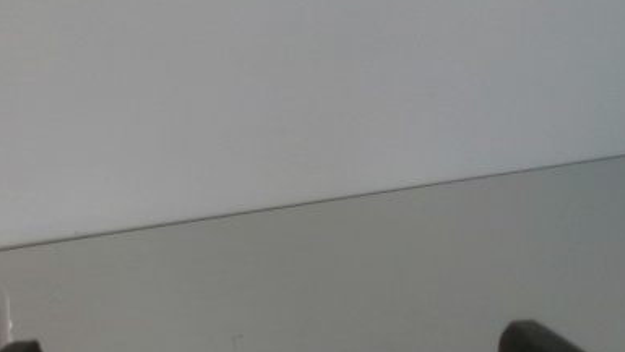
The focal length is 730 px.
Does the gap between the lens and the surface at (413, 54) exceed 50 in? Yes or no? no
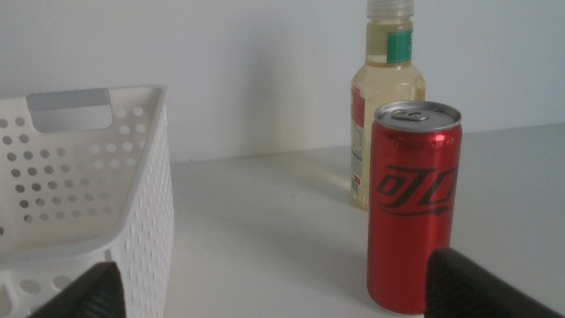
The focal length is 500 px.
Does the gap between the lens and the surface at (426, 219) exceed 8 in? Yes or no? yes
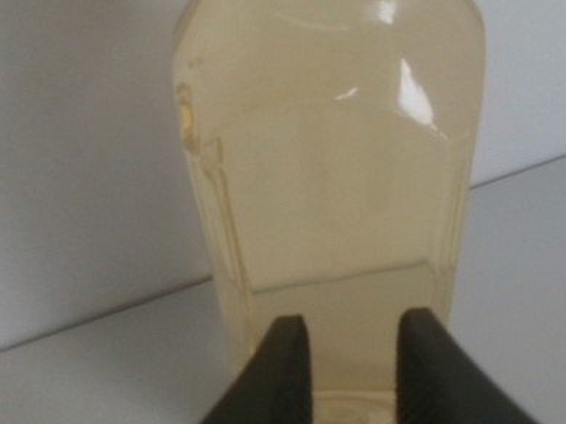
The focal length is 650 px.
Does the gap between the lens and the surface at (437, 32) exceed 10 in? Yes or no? no
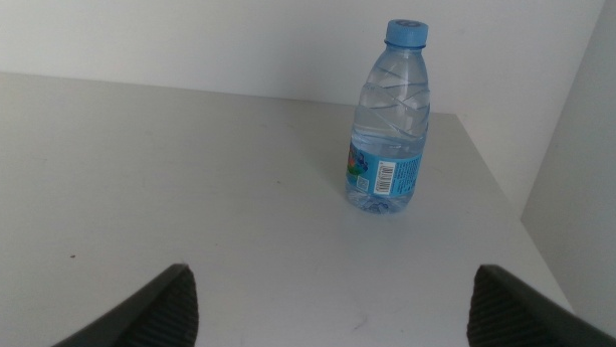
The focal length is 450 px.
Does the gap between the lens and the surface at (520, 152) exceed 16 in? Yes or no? yes
